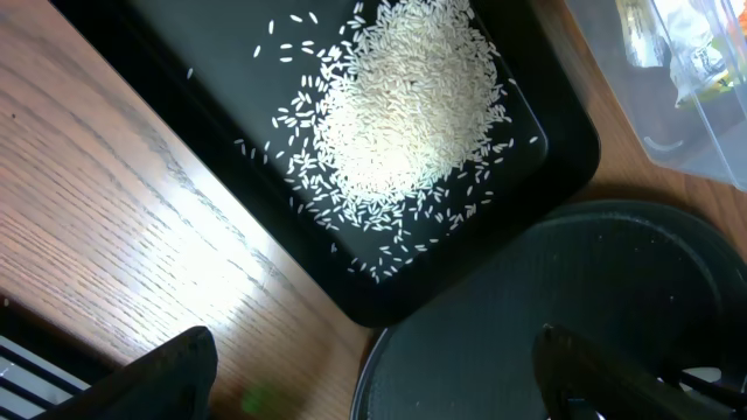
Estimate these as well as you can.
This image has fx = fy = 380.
Am I supposed to move up or down in my camera frame to point at the black tray at (211, 114)? up
remaining TCP advance to the black tray at (211, 114)? (in metres) Leave out the unit. 0.160
Where's the black tray at (211, 114) relative to the claw, left or right? left
